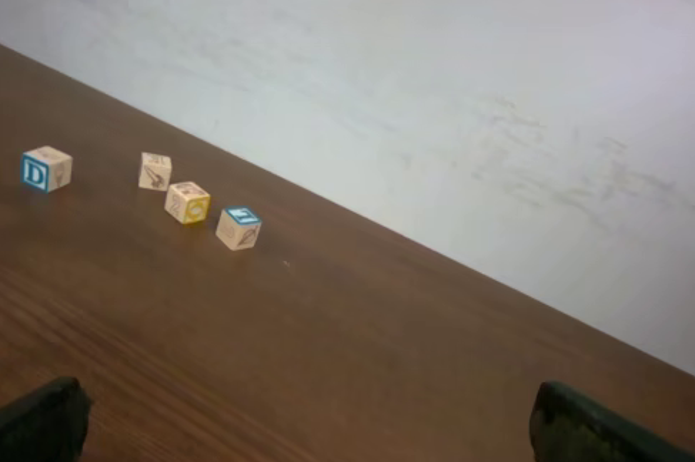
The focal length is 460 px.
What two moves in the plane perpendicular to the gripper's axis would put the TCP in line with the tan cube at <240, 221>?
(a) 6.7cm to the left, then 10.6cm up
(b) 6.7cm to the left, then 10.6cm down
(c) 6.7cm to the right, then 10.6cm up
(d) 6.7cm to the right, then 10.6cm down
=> b
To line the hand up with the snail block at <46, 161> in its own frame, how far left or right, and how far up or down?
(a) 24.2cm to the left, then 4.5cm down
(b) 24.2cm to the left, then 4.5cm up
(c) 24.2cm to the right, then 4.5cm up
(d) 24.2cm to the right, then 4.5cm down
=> a
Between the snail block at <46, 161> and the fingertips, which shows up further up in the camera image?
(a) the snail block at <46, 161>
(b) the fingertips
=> a
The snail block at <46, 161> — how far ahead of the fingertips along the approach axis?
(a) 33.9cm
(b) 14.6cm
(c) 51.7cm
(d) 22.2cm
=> a
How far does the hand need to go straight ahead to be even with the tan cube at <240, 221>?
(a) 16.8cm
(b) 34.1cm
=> b
